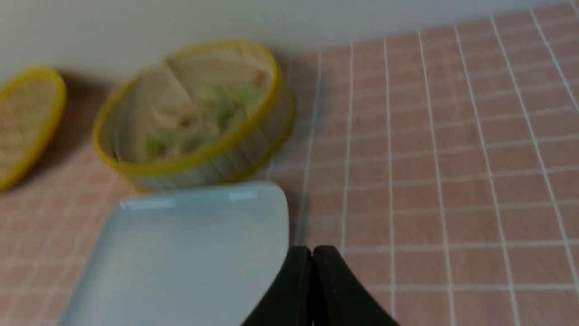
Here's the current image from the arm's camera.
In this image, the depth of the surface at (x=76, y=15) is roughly 637 mm.
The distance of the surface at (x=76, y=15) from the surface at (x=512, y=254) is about 675 mm.
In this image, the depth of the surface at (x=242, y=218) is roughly 456 mm.
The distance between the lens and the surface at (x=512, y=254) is 354 mm.
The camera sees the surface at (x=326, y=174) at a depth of 469 mm.
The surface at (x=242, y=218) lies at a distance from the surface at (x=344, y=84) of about 237 mm.
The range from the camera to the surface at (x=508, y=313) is 328 mm.
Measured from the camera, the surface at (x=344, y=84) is 562 mm away.
